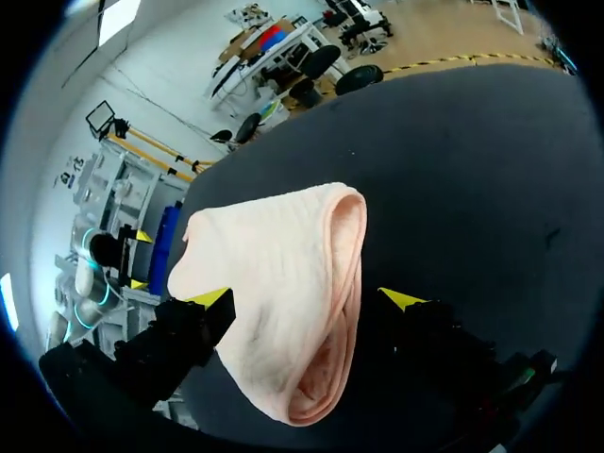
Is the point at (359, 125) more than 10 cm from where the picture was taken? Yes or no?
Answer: yes
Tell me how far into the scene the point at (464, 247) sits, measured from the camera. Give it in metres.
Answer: Estimated at 0.093 m.
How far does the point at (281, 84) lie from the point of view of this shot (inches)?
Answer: The camera is 87.5 in from the point at (281, 84).
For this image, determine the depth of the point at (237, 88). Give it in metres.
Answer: 1.415 m from the camera.
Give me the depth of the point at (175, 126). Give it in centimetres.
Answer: It's about 166.7 cm away.
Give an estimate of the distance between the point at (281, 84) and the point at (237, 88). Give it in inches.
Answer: I get 43.2 in.
